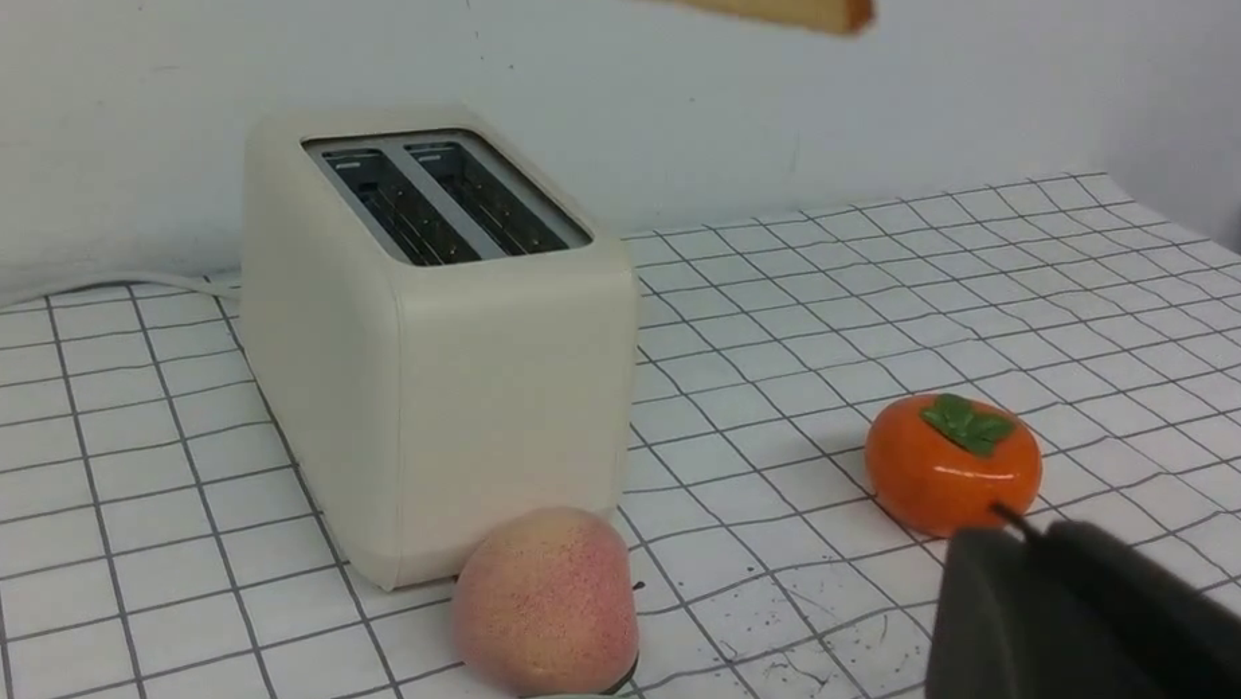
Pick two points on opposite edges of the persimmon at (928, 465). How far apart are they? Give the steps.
Physical size: about 8.6 cm
Edges: (866, 465), (1041, 465)
Size in the image = 1041 - 866 = 175 px
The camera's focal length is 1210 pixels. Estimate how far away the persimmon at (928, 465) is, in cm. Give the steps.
Distance = focal length * physical size / size in the image = 1210 * 8.6 / 175 = 59.5 cm
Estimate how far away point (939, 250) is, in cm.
95.4
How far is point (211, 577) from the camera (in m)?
0.552
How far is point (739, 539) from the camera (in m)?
0.614
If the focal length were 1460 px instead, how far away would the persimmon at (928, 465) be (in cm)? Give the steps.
Distance = focal length * physical size / size in the image = 1460 * 8.6 / 175 = 71.7 cm
